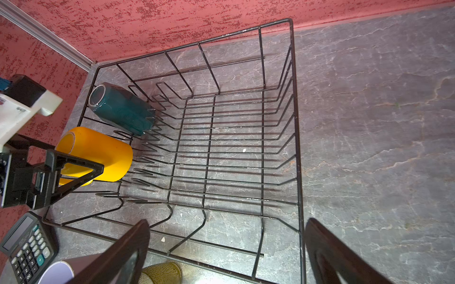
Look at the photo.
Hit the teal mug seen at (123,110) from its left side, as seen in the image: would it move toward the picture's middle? yes
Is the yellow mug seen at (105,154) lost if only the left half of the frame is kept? no
